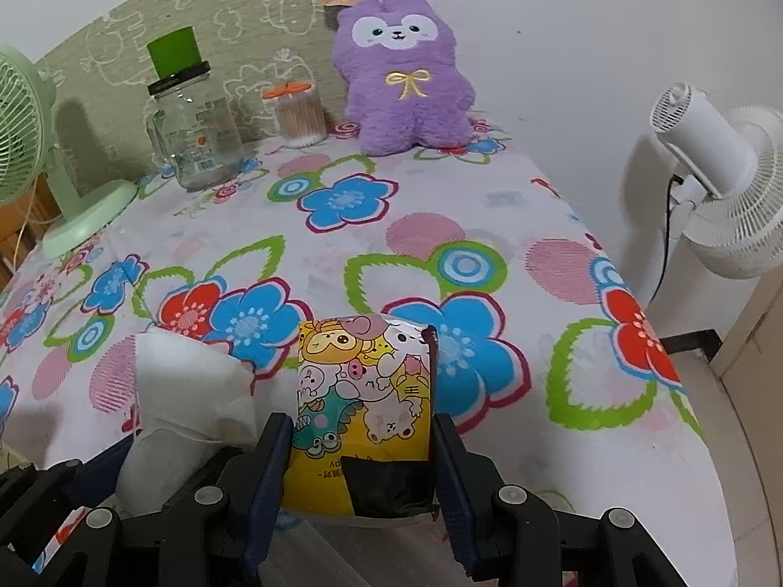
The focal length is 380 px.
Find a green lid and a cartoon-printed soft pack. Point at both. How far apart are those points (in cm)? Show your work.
Green lid: pixel (174, 52), depth ~ 26.7 cm
Cartoon-printed soft pack: pixel (360, 443), depth ~ 10.8 cm
Offset across the image ~ 36.4 cm
Depth offset = 26.7 - 10.8 = 15.9 cm
Total distance = sqrt(offset across the image**2 + depth offset**2) = sqrt(36.4**2 + 15.9**2) = 39.7 cm
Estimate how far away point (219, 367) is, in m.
0.150
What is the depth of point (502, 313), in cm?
19.0
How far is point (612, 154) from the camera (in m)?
0.463
